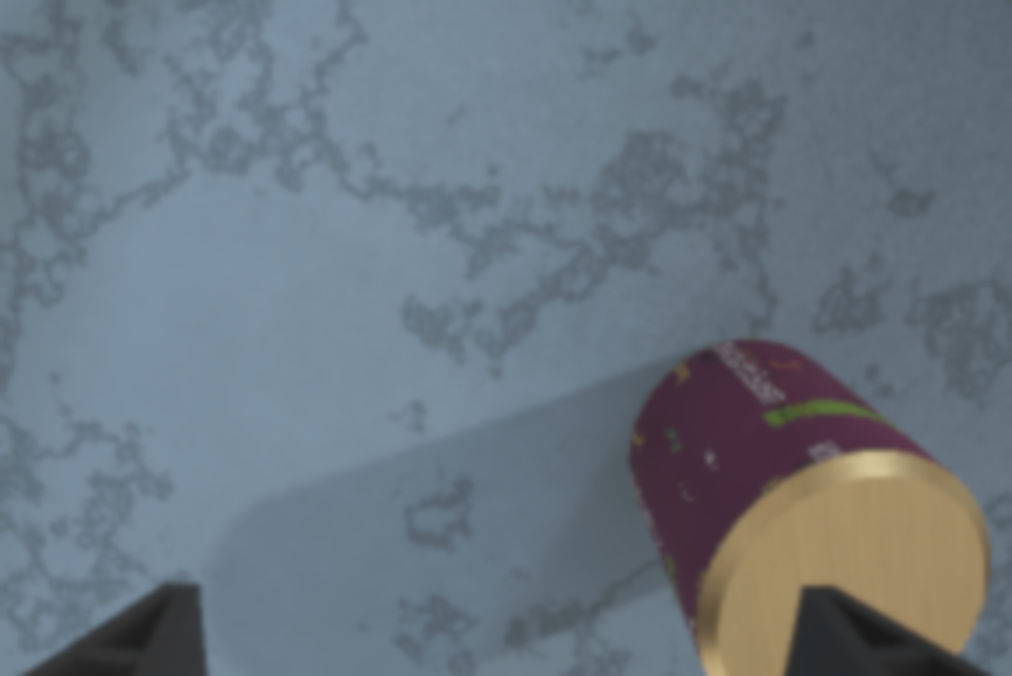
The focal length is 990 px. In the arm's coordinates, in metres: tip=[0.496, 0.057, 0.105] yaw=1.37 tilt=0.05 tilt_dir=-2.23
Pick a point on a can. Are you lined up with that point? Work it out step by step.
Can: at (793, 513)
Where the gripper would land: (480, 292)
Error right in the picture ≈ 0.066 m
Error up in the picture ≈ -0.023 m
Picture right, in the arm's axes = (cos(yaw), sin(yaw)) = (cos(1.37), sin(1.37)) = (0.199, 0.980)
Picture up, in the arm's axes = (-sin(yaw), cos(yaw)) = (-0.980, 0.199)
Move = error right × picture right + error up × picture up = 0.066 × (0.199, 0.980) + (-0.023) × (-0.980, 0.199) = (0.036, 0.060) m
Target = tip + move = (0.496, 0.057) + (0.036, 0.060) = (0.532, 0.117) m
Length of the move = √(0.036² + 0.060²) = 0.070 m
Lined up (within 0.02 m)? 0.070 ≥ 0.02, so no
